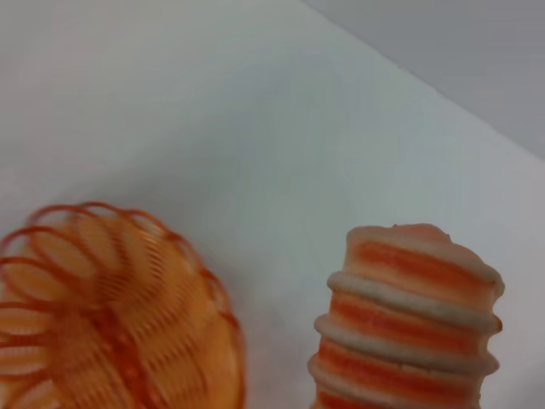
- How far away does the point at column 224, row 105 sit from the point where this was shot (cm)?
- Roughly 40.6 centimeters from the viewpoint.
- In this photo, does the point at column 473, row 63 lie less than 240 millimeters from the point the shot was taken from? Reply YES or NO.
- NO
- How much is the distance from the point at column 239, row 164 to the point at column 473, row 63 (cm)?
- ~17.3 centimeters
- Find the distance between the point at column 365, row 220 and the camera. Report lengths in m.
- The point at column 365, row 220 sits about 0.351 meters away.
